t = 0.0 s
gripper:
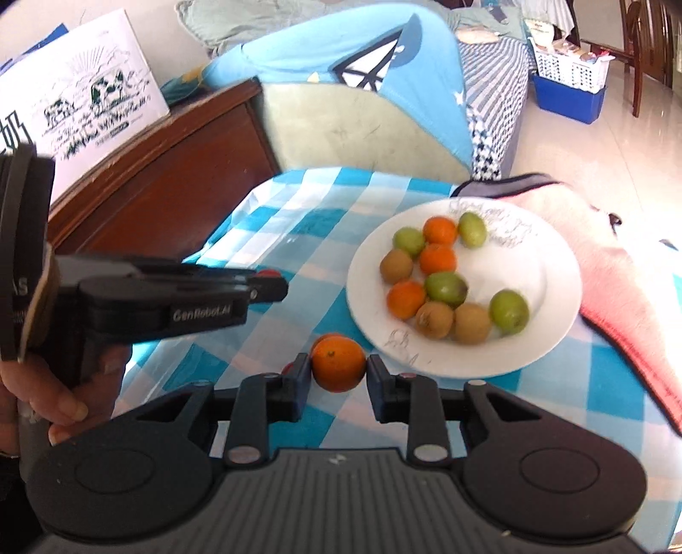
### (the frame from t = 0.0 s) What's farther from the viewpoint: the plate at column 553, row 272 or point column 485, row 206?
point column 485, row 206

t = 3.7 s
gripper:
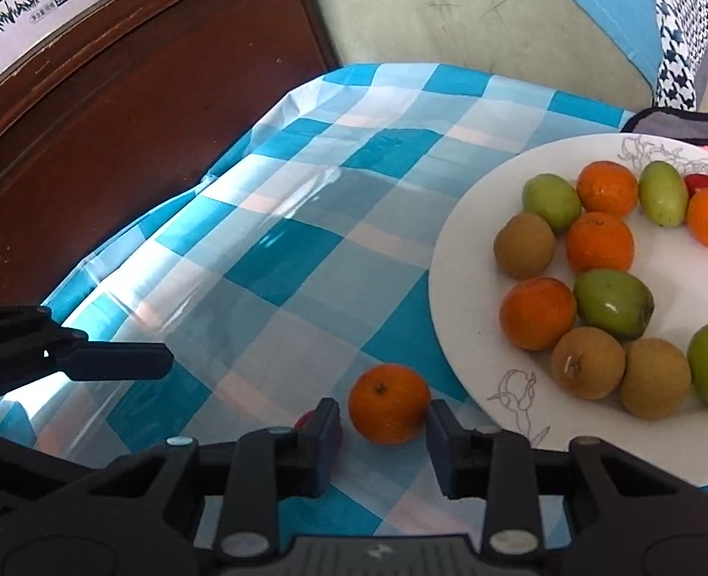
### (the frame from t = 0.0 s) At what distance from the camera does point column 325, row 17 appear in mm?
~299 millimetres

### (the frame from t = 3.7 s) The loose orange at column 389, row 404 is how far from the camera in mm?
~163 millimetres

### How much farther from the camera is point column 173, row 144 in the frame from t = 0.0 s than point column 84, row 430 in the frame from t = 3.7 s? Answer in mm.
91 millimetres

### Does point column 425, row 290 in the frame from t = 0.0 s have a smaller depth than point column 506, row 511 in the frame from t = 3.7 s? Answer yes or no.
no

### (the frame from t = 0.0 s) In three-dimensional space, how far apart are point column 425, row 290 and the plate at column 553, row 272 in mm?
~117 millimetres

